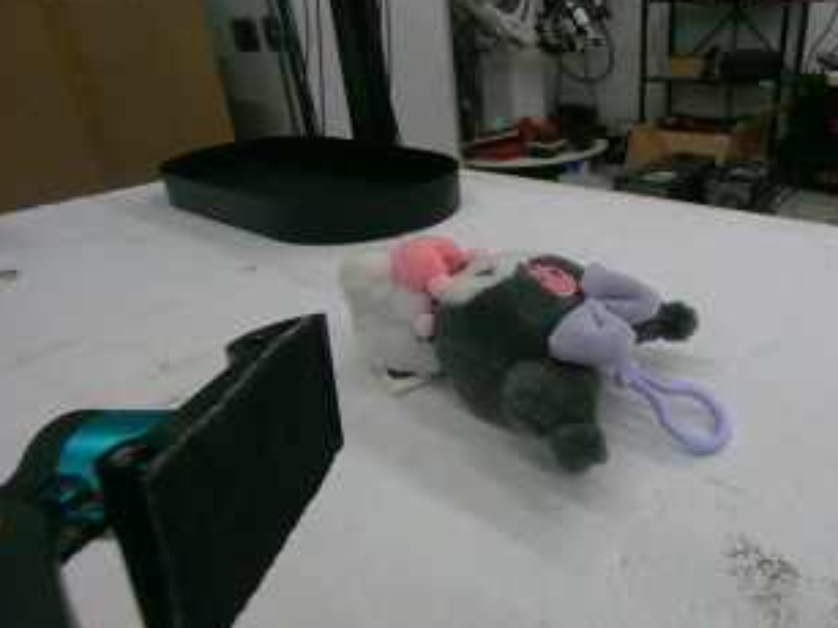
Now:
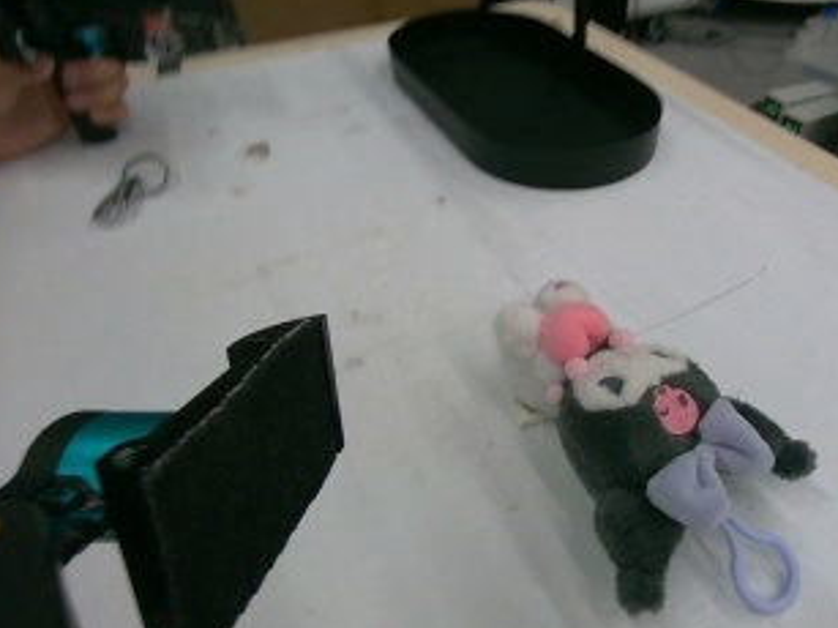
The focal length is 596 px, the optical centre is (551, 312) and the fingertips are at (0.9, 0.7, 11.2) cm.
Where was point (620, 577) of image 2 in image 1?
[552, 440]
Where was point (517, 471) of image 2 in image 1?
[402, 431]
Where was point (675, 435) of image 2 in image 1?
[561, 295]
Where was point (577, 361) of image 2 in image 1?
[439, 278]
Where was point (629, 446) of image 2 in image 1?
[519, 313]
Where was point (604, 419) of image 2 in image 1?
[484, 298]
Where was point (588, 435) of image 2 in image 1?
[472, 326]
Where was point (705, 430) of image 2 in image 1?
[587, 287]
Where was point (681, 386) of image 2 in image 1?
[550, 263]
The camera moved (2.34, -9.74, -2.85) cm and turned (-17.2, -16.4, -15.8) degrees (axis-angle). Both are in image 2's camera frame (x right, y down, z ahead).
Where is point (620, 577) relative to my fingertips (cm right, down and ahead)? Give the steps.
In image 1: (552, 440)
Lens distortion: small
With the camera's turn undone = (552, 440) rotated by (17.2, 16.4, 15.8) degrees = (714, 281)
Disparity in y = 281 - 577 = -296 px
Pixels from centre = 281 - 312 = -31 px
Depth = (focal length * move down - pixels from centre * move ahead) / disparity = (596 * (-9.74) - (-31) * (-2.85)) / (-296) = (-5805.04 - 88.35) / (-296) = -5893.39 / (-296) = 19.9 cm
Right of the camera = (x - centre x) * depth / focal length = (620 - 551) * 19.9 / 596 = 2.3 cm
Down from the camera = (y - centre y) * depth / focal length = (577 - 312) * 19.9 / 596 = 8.8 cm
Offset = (right, down, depth) - fingertips = (2.3, 8.8, 19.9) - (0.9, 0.7, 11.2) = (1.4, 8.1, 8.7) cm
Between the fingers? no
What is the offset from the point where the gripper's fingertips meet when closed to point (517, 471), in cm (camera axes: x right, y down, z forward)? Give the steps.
In image 1: (402, 431)
Lens distortion: small
With the camera's turn undone = (402, 431) rotated by (17.2, 16.4, 15.8) degrees = (574, 230)
Disparity in y = 230 - 471 = -241 px
Pixels from centre = 230 - 312 = -82 px
Depth = (focal length * move down - pixels from centre * move ahead) / disparity = (596 * (-9.74) - (-82) * (-2.85)) / (-241) = (-5805.04 - 233.7) / (-241) = -6038.74 / (-241) = 25.1 cm
Right of the camera = (x - centre x) * depth / focal length = (517 - 551) * 25.1 / 596 = -1.4 cm
Down from the camera = (y - centre y) * depth / focal length = (471 - 312) * 25.1 / 596 = 6.7 cm
Offset = (right, down, depth) - fingertips = (-1.4, 6.7, 25.1) - (0.9, 0.7, 11.2) = (-2.3, 6.0, 13.9) cm
Between the fingers? no
